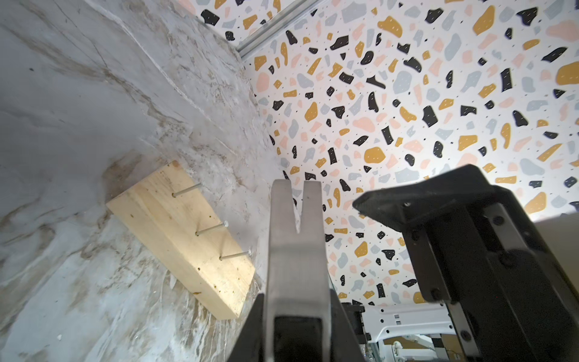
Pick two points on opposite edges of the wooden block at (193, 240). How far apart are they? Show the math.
Real size ≈ 19.7 cm
Edge pixels: (140, 181), (245, 298)
Size in pixels = sqrt((245 - 140)^2 + (298 - 181)^2) = 157 px
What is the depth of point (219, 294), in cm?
25.5
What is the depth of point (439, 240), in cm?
14.7
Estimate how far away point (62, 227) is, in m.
0.175
